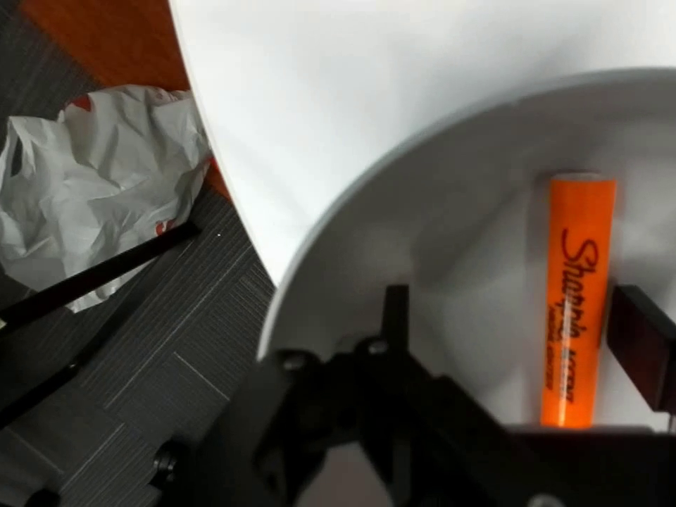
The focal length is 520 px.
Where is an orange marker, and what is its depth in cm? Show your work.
Position in the image: (579, 282)
Opposite edges: (547, 301), (606, 304)
Size in pixels = √((606 - 547)² + (304 - 301)²) = 59 px
Physical size ≈ 1.8 cm
Distance from the camera = focal length · physical size / size in pixels = 520 · 1.8 / 59 = 15.9 cm
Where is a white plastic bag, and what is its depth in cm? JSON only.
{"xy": [113, 183], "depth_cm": 73.2}
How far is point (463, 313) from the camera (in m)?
0.178
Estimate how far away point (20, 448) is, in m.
1.220
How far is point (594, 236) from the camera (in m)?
0.154
